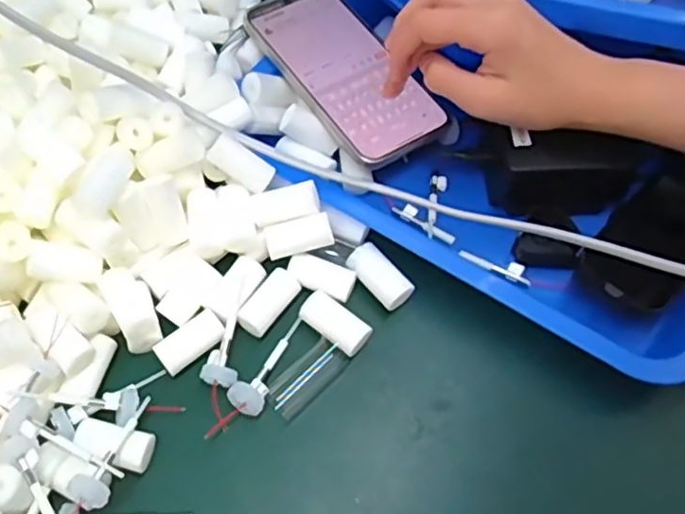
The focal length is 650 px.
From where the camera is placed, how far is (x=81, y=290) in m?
0.36

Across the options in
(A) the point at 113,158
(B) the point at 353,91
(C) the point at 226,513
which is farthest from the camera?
(B) the point at 353,91

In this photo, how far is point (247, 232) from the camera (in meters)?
0.39

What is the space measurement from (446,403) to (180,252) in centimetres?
18.1

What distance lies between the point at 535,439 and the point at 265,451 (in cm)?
15.0

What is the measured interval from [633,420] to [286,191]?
9.22 inches

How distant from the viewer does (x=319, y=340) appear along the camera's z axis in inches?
15.14

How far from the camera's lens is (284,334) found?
38.2 centimetres

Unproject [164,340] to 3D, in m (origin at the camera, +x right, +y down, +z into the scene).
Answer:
(-0.105, 0.049, 0.368)

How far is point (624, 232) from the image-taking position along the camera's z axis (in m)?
0.44

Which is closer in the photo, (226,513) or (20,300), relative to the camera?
(226,513)

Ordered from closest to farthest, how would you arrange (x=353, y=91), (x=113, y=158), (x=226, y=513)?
(x=226, y=513) → (x=113, y=158) → (x=353, y=91)

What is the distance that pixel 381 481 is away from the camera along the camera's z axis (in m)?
0.35

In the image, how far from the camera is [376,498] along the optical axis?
0.34m

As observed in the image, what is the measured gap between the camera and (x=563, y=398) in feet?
1.26

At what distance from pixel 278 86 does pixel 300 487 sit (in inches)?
10.23

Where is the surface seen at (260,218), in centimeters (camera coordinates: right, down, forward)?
(-5.1, -2.4, 39.1)

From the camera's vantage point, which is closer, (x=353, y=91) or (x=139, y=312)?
(x=139, y=312)

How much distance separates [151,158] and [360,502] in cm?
23.0

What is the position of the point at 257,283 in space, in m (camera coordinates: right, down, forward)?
(-0.053, 0.016, 0.388)

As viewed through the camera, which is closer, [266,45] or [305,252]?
[305,252]

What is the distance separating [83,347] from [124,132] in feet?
0.43

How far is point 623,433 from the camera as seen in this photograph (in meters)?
0.37
